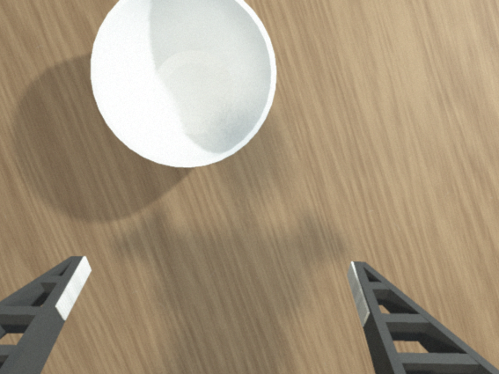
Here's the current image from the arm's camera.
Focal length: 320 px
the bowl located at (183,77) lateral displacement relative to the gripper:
4 cm left.
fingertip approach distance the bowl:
17 cm.
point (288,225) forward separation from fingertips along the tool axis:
12 cm.
